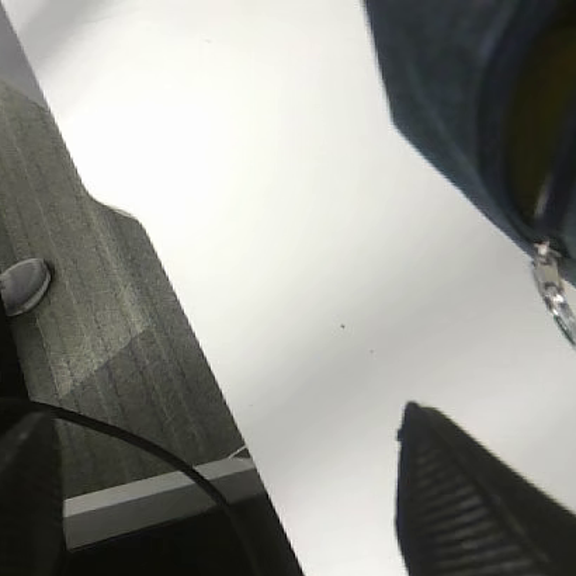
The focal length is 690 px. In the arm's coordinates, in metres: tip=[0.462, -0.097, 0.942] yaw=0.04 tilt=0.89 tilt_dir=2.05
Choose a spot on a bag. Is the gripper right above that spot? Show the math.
Bag: pixel (541, 104)
Going straight down, the gripper lands at: (432, 514)
Offset right in the image: about 0.061 m
Offset up in the image: about 0.086 m
Image right, in the arm's axes = (cos(yaw), sin(yaw)) = (cos(0.04), sin(0.04)) = (0.999, 0.040)
Image up, in the arm's axes = (-sin(yaw), cos(yaw)) = (-0.040, 0.999)
Move = offset right * image right + offset up * image up = 0.061 * (0.999, 0.040) + 0.086 * (-0.040, 0.999) = (0.057, 0.088) m
New position = tip + move = (0.462, -0.097) + (0.057, 0.088) = (0.519, -0.009) m
Length of the move = sqrt(0.057^2 + 0.088^2) = 0.105 m
Lined up (within 0.02 m)? 0.105 >= 0.02, so no
